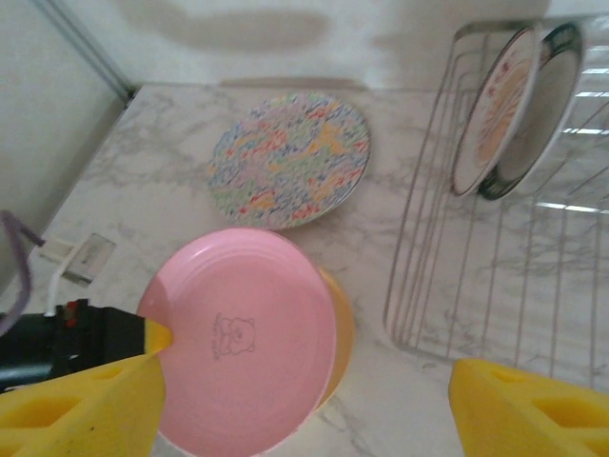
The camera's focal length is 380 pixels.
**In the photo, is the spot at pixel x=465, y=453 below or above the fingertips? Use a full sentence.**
In the photo, the spot at pixel x=465, y=453 is below the fingertips.

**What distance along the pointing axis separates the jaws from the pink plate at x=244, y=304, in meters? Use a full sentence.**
Moving straight along its axis, the tool tip reaches the level of the pink plate at x=244, y=304 after 0.222m.

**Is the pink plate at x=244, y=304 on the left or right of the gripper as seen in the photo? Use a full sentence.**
To line up with the pink plate at x=244, y=304, the gripper must shift left.

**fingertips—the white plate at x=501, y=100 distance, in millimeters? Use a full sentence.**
The white plate at x=501, y=100 lies roughly 429mm from the fingertips.

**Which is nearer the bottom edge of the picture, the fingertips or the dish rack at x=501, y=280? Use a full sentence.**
The fingertips are nearer the bottom of the picture than the dish rack at x=501, y=280.

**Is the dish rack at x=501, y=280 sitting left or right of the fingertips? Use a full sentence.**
The dish rack at x=501, y=280 lies to the gripper's right.

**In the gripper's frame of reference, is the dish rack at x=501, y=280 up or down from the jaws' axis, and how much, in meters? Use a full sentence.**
The gripper's vertical error to the dish rack at x=501, y=280, expressed in its own frame, is 0.149m down.

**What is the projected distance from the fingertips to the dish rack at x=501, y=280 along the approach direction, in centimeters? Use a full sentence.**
Measured along the approach axis, the fingertips are short of the dish rack at x=501, y=280 by 28.4cm.

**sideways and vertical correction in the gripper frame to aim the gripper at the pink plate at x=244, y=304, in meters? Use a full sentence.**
To line the gripper up with the pink plate at x=244, y=304 in its own frame, it should move 0.060m to the left and 0.138m down.

